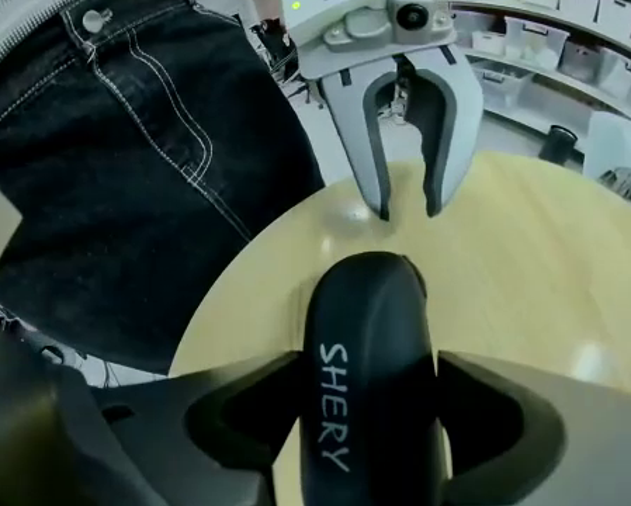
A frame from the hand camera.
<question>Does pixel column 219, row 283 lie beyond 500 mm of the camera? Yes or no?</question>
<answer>No</answer>
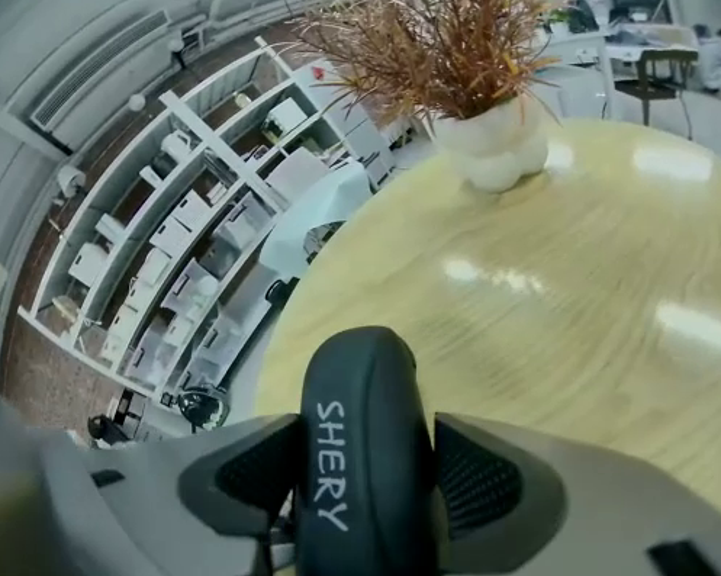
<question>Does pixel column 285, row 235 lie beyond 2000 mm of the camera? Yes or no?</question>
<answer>No</answer>
